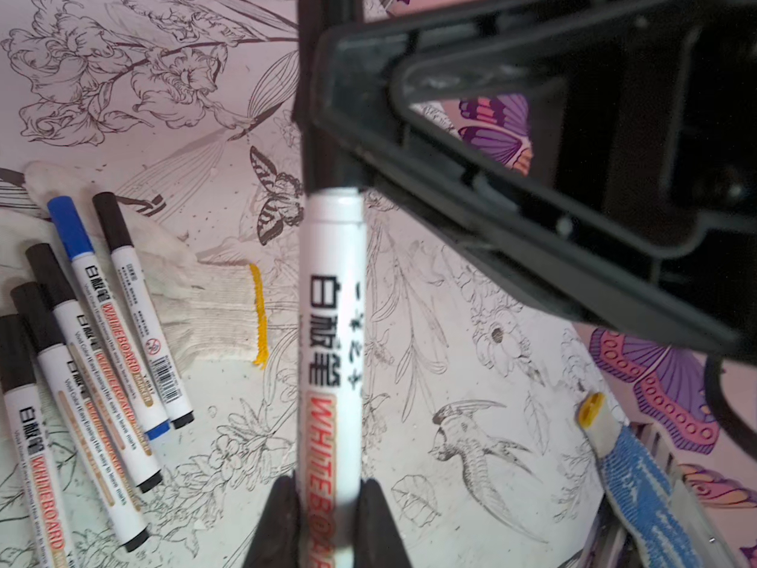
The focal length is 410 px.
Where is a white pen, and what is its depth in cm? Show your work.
Pixel: (152, 337)
Edge pixels: (100, 192), (183, 425)
Span in the image = sqrt((183 - 100)^2 + (425 - 192)^2) = 247 px
Actual span: about 13.7 cm
Depth = focal length * actual span / span in the image = 410 * 13.7 / 247 = 22.7 cm
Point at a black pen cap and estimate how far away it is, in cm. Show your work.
Pixel: (108, 209)
Edge pixels: (102, 192), (121, 246)
Span in the image = sqrt((121 - 102)^2 + (246 - 192)^2) = 57 px
Actual span: about 3.4 cm
Depth = focal length * actual span / span in the image = 410 * 3.4 / 57 = 24.5 cm
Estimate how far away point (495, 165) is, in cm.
6.8
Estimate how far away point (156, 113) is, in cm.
31.9
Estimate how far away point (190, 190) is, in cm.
30.9
